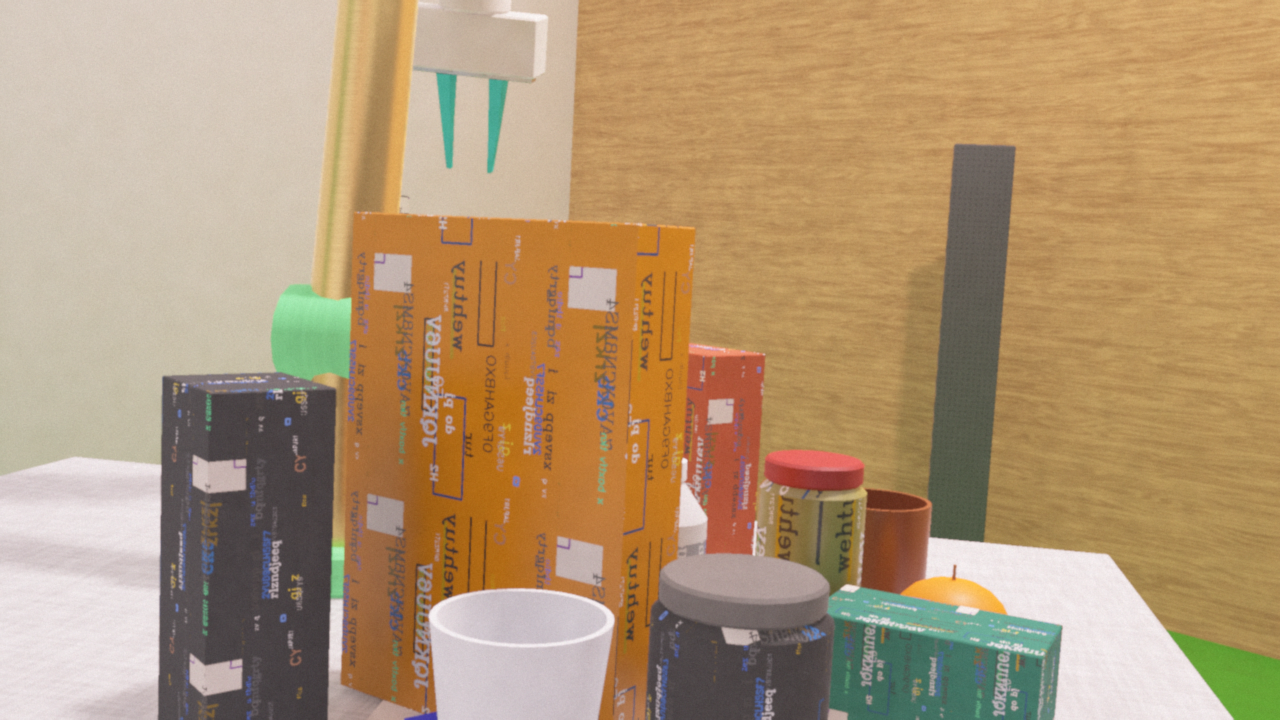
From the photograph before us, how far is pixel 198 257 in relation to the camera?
3.770 meters

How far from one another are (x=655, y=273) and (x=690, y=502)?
0.834ft

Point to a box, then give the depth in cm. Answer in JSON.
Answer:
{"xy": [510, 431], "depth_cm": 64.9}

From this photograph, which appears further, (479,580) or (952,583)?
(952,583)

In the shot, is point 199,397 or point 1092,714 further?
point 1092,714

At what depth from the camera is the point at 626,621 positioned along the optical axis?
2.042ft

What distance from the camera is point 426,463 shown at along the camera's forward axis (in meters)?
0.685

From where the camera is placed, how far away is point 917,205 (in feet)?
11.885

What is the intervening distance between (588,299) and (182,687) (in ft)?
0.948

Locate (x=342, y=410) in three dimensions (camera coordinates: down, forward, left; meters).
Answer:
(0.039, 0.919, 0.227)

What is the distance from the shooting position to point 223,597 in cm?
59.5

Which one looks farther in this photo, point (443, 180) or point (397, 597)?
point (443, 180)

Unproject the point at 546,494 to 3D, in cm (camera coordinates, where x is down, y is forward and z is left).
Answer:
(7.1, 63.8, 5.0)

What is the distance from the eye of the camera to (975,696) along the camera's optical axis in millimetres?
652

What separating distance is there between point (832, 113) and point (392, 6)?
305.8 cm

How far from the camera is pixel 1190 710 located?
77.4cm

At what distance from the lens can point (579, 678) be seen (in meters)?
0.517

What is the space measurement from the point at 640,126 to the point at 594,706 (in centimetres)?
407.6
